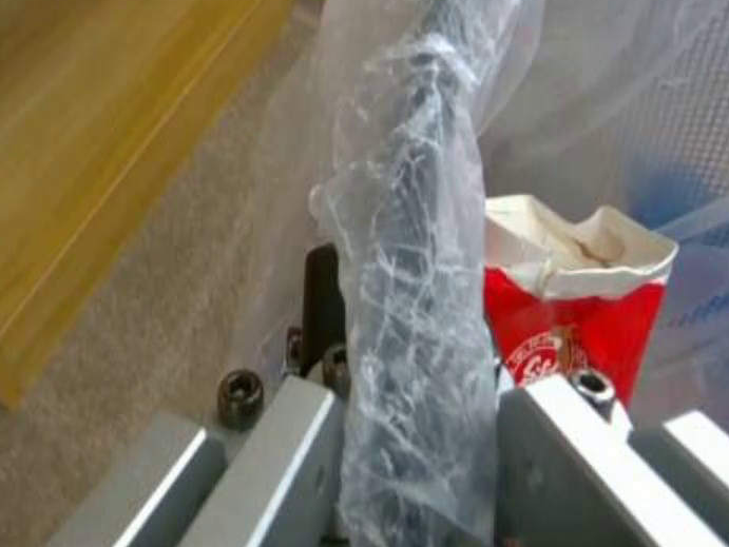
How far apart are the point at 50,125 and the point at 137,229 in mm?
125

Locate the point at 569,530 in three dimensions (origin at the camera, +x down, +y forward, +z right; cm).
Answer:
(3.0, 8.5, 3.2)

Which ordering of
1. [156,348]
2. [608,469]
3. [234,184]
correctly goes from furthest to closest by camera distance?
[234,184] > [156,348] > [608,469]

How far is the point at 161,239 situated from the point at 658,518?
0.60m

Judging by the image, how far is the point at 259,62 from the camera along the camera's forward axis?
0.76 m

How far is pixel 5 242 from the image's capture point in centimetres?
44.8

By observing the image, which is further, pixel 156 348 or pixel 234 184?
pixel 234 184

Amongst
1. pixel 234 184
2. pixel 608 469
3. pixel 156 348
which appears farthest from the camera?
pixel 234 184

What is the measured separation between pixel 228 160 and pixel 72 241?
0.24 m

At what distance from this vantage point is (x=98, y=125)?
0.53m

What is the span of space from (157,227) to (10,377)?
0.20 m

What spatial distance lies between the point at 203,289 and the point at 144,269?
0.07 metres

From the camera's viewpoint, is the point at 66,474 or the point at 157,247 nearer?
the point at 66,474

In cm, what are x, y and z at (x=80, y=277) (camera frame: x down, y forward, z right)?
(0.3, 50.9, -29.1)

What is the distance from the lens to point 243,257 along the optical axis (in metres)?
0.62

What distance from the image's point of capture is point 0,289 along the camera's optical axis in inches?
16.94

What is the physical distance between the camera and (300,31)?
2.657 ft

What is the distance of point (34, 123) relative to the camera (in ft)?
1.66

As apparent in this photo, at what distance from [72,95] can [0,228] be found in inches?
5.55

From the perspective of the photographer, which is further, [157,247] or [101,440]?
[157,247]

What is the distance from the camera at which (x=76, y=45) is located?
1.844ft

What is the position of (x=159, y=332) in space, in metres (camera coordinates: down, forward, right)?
(0.048, 0.552, -0.224)

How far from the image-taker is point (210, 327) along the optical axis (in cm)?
57.2
